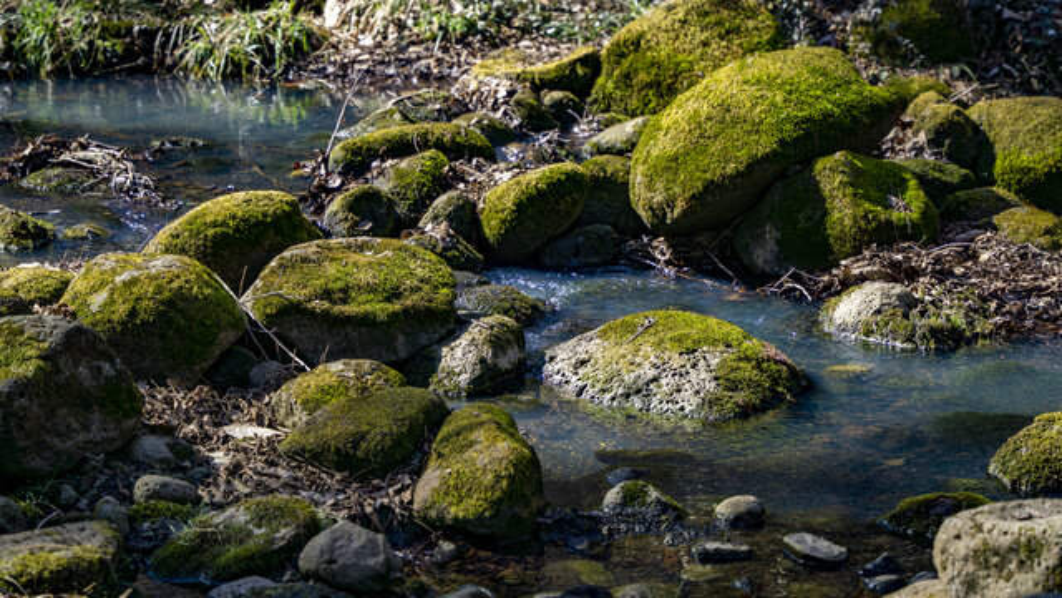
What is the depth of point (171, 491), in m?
4.461
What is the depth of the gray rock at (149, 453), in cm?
475.0
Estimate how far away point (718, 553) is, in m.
4.230
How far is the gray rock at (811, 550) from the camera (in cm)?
420.7
